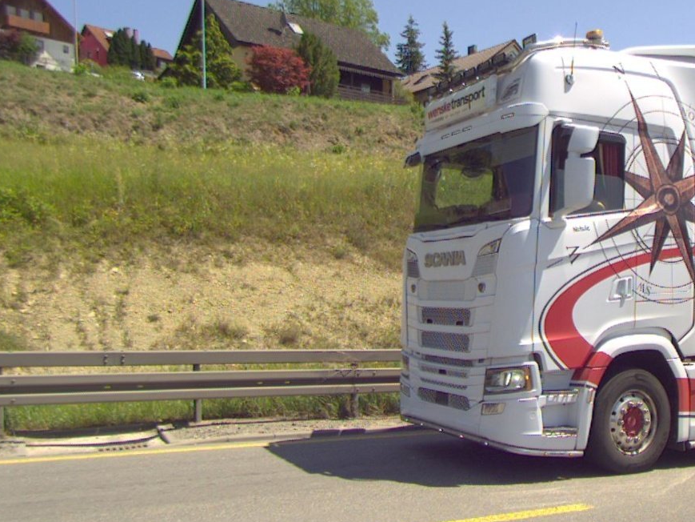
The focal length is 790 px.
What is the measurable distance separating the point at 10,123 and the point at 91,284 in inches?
768

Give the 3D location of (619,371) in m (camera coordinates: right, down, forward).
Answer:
(2.58, 1.00, 7.17)

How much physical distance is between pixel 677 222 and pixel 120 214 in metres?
11.4

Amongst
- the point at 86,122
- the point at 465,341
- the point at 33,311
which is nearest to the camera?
the point at 465,341

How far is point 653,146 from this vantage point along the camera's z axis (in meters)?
7.41

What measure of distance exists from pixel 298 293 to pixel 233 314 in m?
1.55

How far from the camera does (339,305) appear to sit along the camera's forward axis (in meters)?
15.5

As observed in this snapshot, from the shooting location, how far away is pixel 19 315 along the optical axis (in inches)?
522

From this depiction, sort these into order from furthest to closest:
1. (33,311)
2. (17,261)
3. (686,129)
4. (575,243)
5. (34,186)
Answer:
(34,186) > (17,261) > (33,311) > (686,129) > (575,243)

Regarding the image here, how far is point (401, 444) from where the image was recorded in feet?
27.2

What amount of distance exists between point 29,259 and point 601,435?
35.7 feet

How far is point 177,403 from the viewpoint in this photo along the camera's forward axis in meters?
9.80

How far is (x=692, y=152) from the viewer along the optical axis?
7424 millimetres

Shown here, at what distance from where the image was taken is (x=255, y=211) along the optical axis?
17492mm

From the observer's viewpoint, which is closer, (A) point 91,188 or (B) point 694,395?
(B) point 694,395

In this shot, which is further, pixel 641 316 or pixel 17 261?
pixel 17 261

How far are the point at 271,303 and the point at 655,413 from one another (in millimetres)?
9020

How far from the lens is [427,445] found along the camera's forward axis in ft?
26.8

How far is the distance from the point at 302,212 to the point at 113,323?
5683 mm

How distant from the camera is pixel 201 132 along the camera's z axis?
34.0m

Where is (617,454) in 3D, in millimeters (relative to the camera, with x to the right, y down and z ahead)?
(2710, 1867, 7550)

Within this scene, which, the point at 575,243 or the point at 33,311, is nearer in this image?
the point at 575,243

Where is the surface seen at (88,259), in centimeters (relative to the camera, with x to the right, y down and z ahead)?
(-449, 1, 1483)
